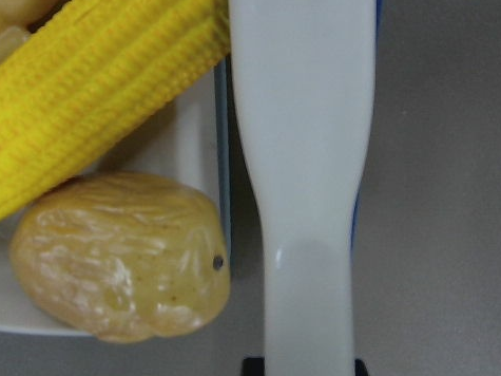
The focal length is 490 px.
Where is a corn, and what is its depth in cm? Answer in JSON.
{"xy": [81, 113], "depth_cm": 17.3}
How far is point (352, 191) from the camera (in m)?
0.115
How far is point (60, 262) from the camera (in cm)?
17.2
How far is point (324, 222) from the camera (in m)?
0.113
